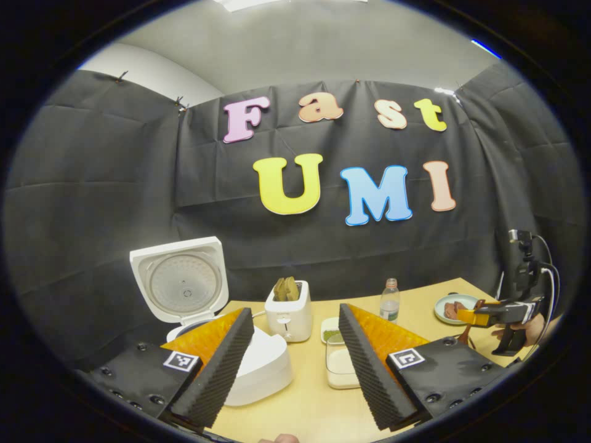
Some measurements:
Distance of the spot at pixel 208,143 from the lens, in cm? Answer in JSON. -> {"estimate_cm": 99}
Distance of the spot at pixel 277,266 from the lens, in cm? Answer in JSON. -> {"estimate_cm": 100}
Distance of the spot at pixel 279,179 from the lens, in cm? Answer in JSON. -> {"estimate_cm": 96}
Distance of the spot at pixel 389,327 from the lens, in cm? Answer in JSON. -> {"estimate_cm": 10}
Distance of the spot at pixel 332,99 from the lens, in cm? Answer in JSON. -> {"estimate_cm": 91}
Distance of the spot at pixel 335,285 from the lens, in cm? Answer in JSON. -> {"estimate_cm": 97}
